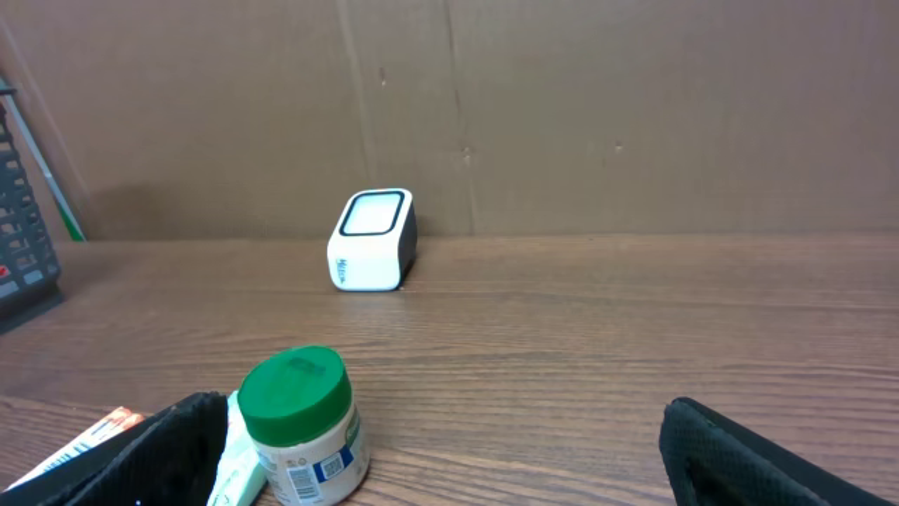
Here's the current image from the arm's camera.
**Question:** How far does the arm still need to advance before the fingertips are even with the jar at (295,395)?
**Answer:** 5.3 inches

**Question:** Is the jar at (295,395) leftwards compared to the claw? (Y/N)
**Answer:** Y

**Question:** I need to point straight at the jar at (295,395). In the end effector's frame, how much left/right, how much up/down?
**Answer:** left by 3.5 inches / down by 4.6 inches

